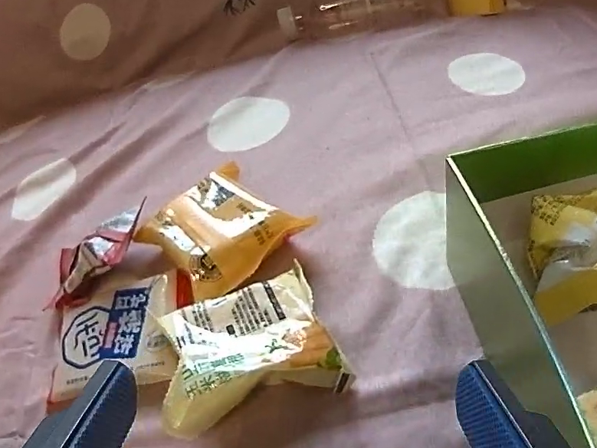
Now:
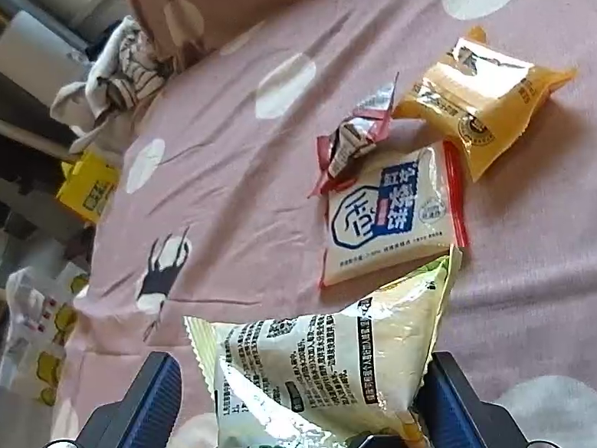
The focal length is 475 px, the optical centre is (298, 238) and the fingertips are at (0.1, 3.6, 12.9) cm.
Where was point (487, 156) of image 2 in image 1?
[214, 292]
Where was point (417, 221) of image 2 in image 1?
[141, 348]
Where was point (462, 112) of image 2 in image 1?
[196, 247]
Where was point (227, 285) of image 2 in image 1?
out of view
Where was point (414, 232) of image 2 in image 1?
[137, 359]
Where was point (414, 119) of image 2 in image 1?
[153, 245]
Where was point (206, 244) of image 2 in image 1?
out of view
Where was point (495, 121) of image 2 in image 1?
[225, 260]
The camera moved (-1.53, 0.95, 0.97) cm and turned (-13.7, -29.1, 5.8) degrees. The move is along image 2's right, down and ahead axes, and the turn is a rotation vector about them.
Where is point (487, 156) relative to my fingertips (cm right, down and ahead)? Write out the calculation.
In image 1: (214, 292)
Lens distortion: too large to triangulate
Estimated depth ≈ 23.3 cm
Right of the camera ≈ 10.0 cm
Down from the camera ≈ -4.3 cm
Offset = (right, down, depth) − fingertips = (10.0, -4.3, 23.3) − (0.1, 3.6, 12.9) = (9.9, -7.9, 10.4) cm
If I closed now, would that point be between the fingertips? no
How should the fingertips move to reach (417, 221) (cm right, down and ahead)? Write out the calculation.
In image 1: (141, 348)
Lens distortion: too large to triangulate
Estimated depth ≈ 25.0 cm
Right of the camera = (x − centre x) × depth ÷ focal length = (417 − 298) × 25.0 ÷ 475 = 6.3 cm
Down from the camera = (y − centre y) × depth ÷ focal length = (221 − 238) × 25.0 ÷ 475 = -0.9 cm
Offset = (right, down, depth) − fingertips = (6.3, -0.9, 25.0) − (0.1, 3.6, 12.9) = (6.2, -4.5, 12.1) cm
If I closed now, would that point be between the fingertips? no
